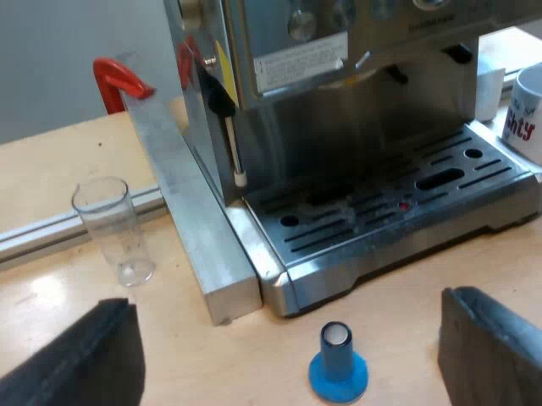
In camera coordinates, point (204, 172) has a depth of 60 centimeters.
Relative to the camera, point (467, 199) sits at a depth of 51 centimeters.
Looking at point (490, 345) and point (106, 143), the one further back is point (106, 143).
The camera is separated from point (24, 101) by 85 centimeters.
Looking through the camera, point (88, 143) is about 75 centimeters away.
